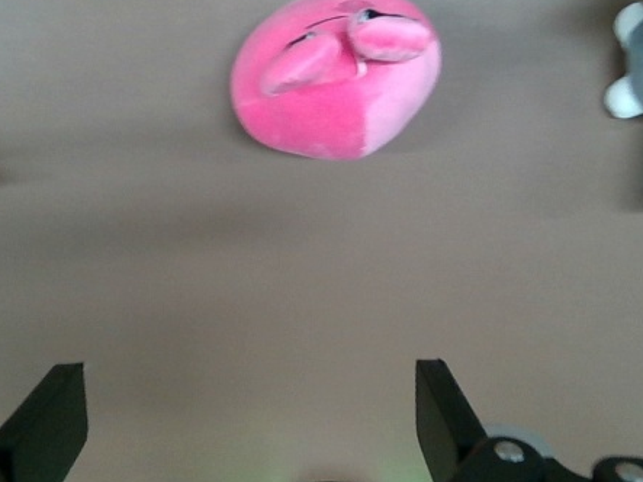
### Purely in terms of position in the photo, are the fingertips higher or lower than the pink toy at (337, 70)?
lower

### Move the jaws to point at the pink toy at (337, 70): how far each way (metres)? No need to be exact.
right 0.05 metres; up 0.10 metres

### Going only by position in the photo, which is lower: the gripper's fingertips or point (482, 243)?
the gripper's fingertips

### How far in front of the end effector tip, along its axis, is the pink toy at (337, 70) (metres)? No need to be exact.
roughly 0.28 metres

